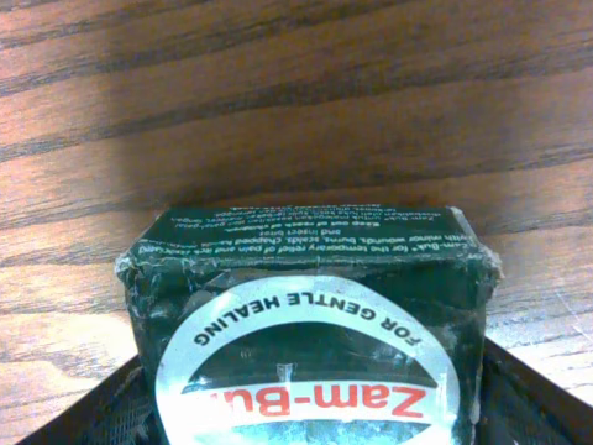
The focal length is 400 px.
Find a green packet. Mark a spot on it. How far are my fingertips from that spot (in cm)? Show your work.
Where the fingertips would meet: pixel (303, 368), depth ≈ 9.5 cm
Green packet: pixel (305, 307), depth ≈ 6.5 cm
Forward = object depth - fingertip depth = 6.5 - 9.5 = -3.0 cm
Right of the fingertips ≈ 0.0 cm
Down from the fingertips ≈ -2.1 cm
Total distance = √(forward² + right² + down²) = √((-3.0)² + 0.0² + (-2.1)²) = 3.7 cm
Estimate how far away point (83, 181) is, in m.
0.087
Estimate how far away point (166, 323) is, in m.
0.067
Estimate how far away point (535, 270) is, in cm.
8.8
